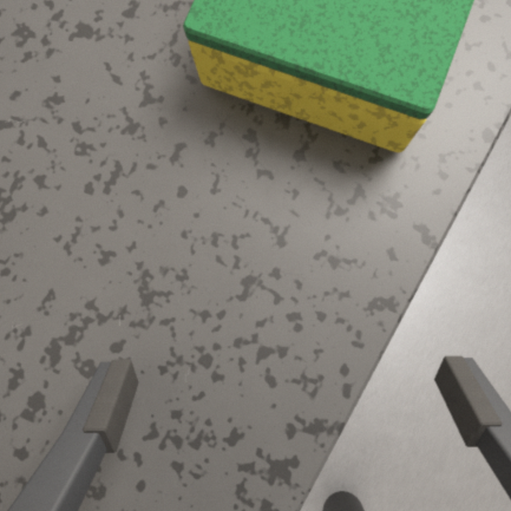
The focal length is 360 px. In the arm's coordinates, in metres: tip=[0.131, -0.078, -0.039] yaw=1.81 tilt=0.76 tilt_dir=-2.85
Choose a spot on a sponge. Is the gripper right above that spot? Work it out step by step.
Sponge: at (332, 57)
Going straight down, the gripper lands at: (287, 365)
Gap right in the picture ≈ 0.017 m
Gap up in the picture ≈ 0.106 m
Picture right, in the arm's axes = (cos(yaw), sin(yaw)) = (cos(1.81), sin(1.81)) = (-0.237, 0.972)
Picture up, in the arm's axes = (-sin(yaw), cos(yaw)) = (-0.972, -0.237)
Move = gap right × picture right + gap up × picture up = 0.017 × (-0.237, 0.972) + 0.106 × (-0.972, -0.237) = (-0.107, -0.009) m
Target = tip + move = (0.131, -0.078) + (-0.107, -0.009) = (0.024, -0.087) m
Distance to move = √((-0.107)² + (-0.009)²) = 0.107 m
Lined up (within 0.02 m)? 0.107 ≥ 0.02, so no
